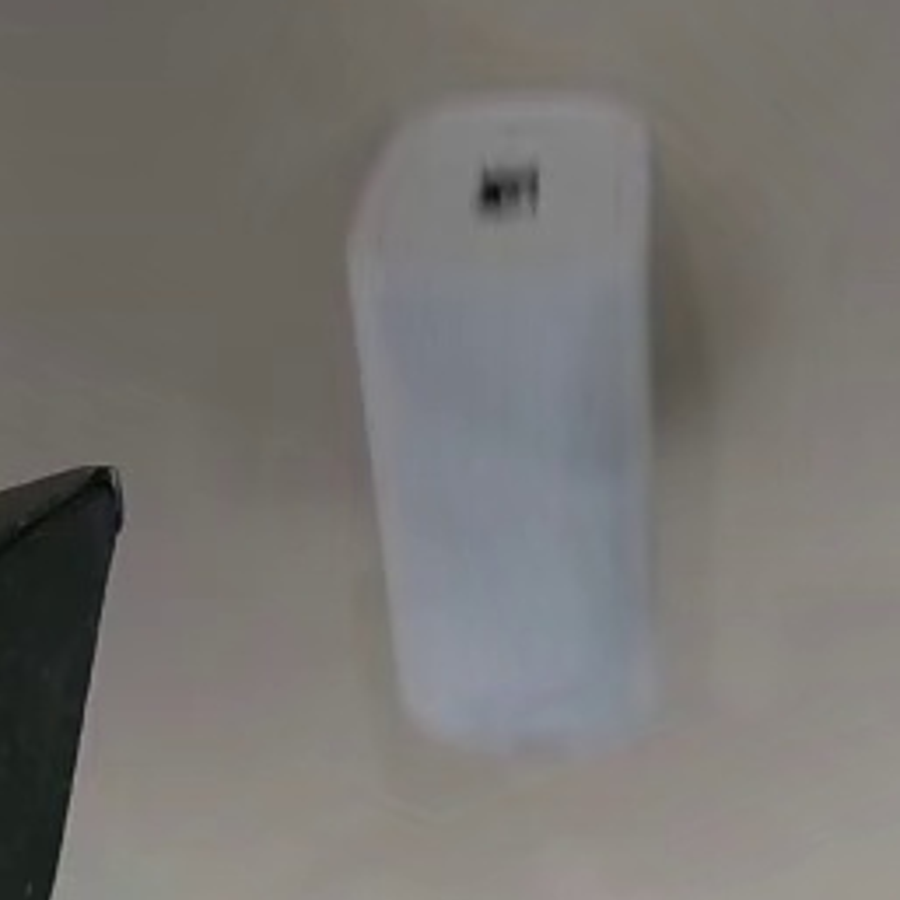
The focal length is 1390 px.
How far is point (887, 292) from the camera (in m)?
0.130
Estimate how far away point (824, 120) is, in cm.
12.2
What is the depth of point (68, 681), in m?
0.093
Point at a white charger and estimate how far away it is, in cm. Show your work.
Position in the image: (513, 421)
Edge pixels: (366, 424), (650, 422)
Apparent size = √((650 - 366)² + (424 - 422)²) = 284 px
Physical size ≈ 2.5 cm
Depth = focal length × physical size / apparent size = 1390 × 2.5 / 284 = 12.2 cm
